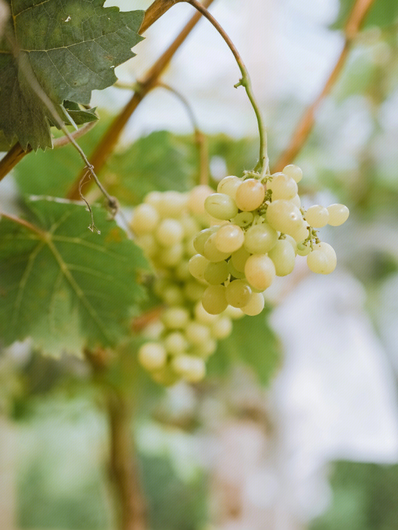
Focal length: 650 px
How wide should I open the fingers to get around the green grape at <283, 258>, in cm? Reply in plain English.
The estimated width of the green grape at <283, 258> is 1.8 centimeters.

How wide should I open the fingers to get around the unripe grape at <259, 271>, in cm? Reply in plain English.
The estimated width of the unripe grape at <259, 271> is 1.4 centimeters.

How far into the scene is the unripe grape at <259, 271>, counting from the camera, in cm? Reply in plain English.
The camera is separated from the unripe grape at <259, 271> by 31.2 centimeters.

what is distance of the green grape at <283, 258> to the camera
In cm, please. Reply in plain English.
From where the picture was taken, the green grape at <283, 258> is about 32.6 centimeters away.

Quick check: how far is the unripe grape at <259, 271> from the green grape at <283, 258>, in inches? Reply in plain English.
Straight-line distance, the unripe grape at <259, 271> to the green grape at <283, 258>: 0.8 inches.

